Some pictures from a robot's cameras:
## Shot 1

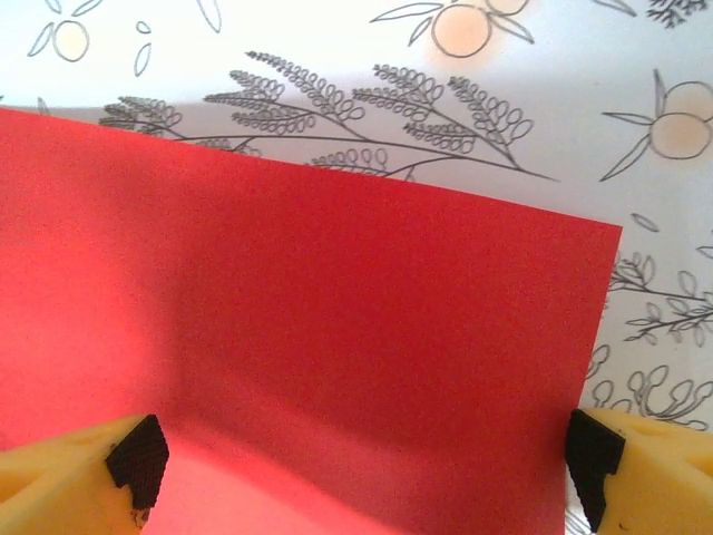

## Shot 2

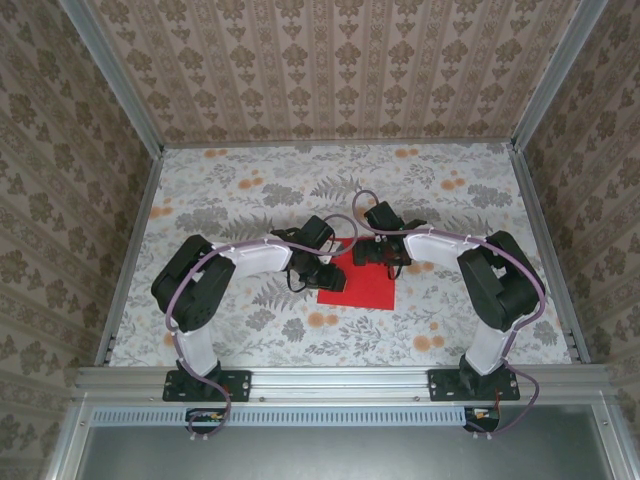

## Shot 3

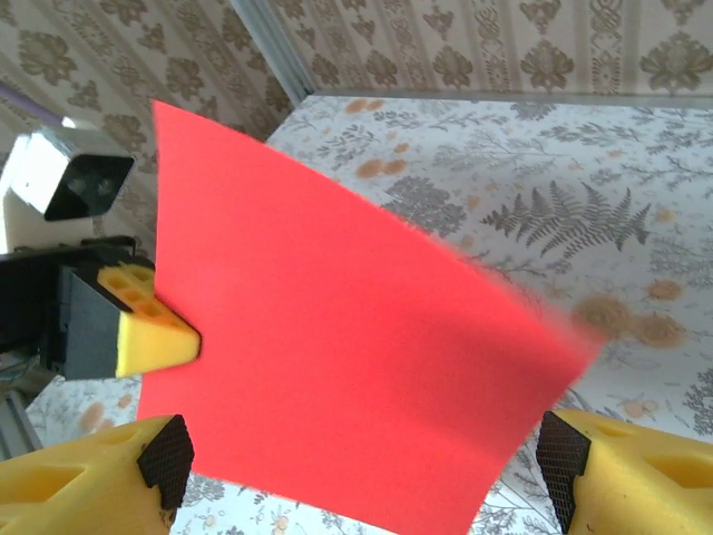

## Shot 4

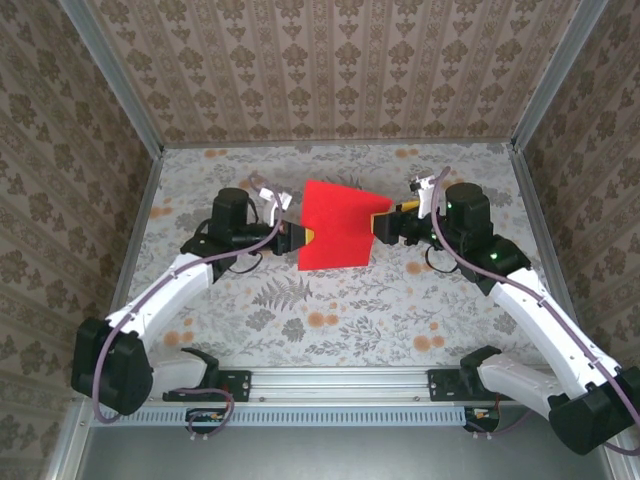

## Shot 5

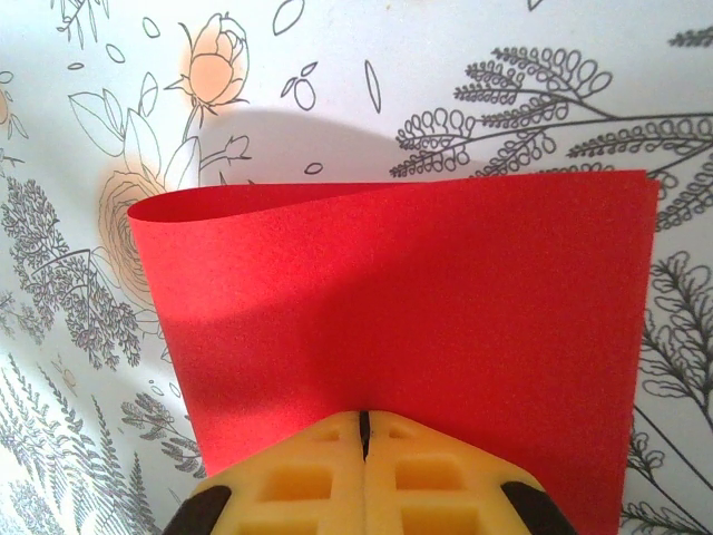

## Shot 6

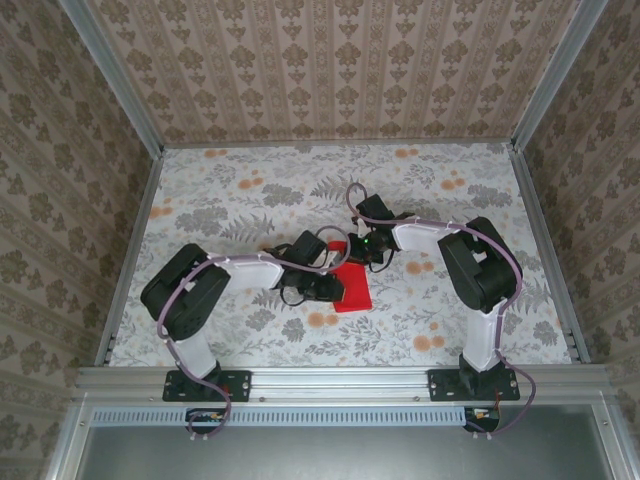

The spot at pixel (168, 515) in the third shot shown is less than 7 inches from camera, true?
Yes.

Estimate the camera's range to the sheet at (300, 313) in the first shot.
3.9 inches.

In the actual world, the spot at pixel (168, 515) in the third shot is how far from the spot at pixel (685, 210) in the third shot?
18.2 inches.

